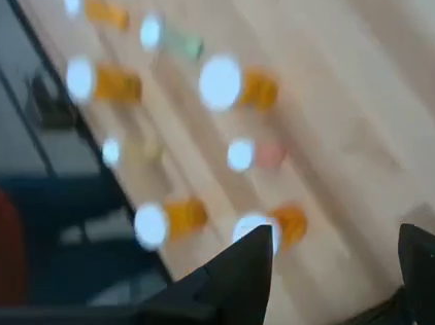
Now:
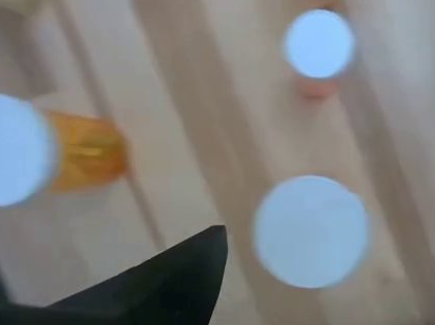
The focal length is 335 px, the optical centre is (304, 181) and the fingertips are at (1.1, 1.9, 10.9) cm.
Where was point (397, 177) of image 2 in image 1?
[330, 195]
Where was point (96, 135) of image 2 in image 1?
[187, 207]
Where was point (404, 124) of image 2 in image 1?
[325, 165]
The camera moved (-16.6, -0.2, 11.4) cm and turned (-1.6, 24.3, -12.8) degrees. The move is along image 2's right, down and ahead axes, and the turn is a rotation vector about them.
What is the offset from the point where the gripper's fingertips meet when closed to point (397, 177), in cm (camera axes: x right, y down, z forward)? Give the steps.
In image 1: (330, 195)
Lens distortion: small
Corrected for the turn = (330, 195) rotated by (1.6, -24.3, 12.8) degrees = (181, 175)
Shift in x = 181 − 397 = -216 px
Pixels from centre = 181 − 304 = -123 px
Depth = (focal length × move right − pixels from centre × move ahead) ÷ shift = (335 × (-16.6) − (-123) × 11.4) ÷ (-216) = (-5561 − (-1402.2)) ÷ (-216) = -4158.8 ÷ (-216) = 19.3 cm
Right of the camera = (x − centre x) × depth ÷ focal length = (397 − 304) × 19.3 ÷ 335 = 5.4 cm
Down from the camera = (y − centre y) × depth ÷ focal length = (177 − 181) × 19.3 ÷ 335 = -0.2 cm
Offset = (right, down, depth) − fingertips = (5.4, -0.2, 19.3) − (1.1, 1.9, 10.9) = (4.3, -2.1, 8.4) cm
Between the fingers? no
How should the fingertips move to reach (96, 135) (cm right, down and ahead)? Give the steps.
In image 1: (187, 207)
Lens distortion: small
Corrected for the turn = (187, 207) rotated by (1.6, -24.3, 12.8) degrees = (-16, 150)
Shift in x = -16 − 96 = -112 px
Pixels from centre = -16 − 304 = -320 px
Depth = (focal length × move right − pixels from centre × move ahead) ÷ shift = (335 × (-16.6) − (-320) × 11.4) ÷ (-112) = (-5561 − (-3648)) ÷ (-112) = -1913 ÷ (-112) = 17.1 cm
Right of the camera = (x − centre x) × depth ÷ focal length = (96 − 304) × 17.1 ÷ 335 = -10.6 cm
Down from the camera = (y − centre y) × depth ÷ focal length = (135 − 181) × 17.1 ÷ 335 = -2.3 cm
Offset = (right, down, depth) − fingertips = (-10.6, -2.3, 17.1) − (1.1, 1.9, 10.9) = (-11.7, -4.2, 6.2) cm
Between the fingers? no
